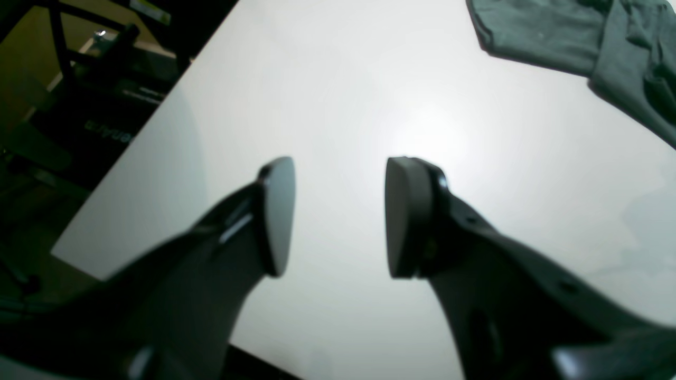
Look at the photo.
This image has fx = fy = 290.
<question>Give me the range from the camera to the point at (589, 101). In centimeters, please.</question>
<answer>26.6</answer>
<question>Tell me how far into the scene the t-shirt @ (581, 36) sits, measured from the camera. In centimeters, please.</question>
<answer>29.3</answer>
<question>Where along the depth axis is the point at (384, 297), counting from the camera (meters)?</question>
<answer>0.211</answer>
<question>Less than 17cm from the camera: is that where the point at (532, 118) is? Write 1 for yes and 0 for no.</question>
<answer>0</answer>
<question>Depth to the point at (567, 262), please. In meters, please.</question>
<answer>0.211</answer>
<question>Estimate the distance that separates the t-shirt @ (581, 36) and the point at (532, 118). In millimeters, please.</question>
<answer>122</answer>
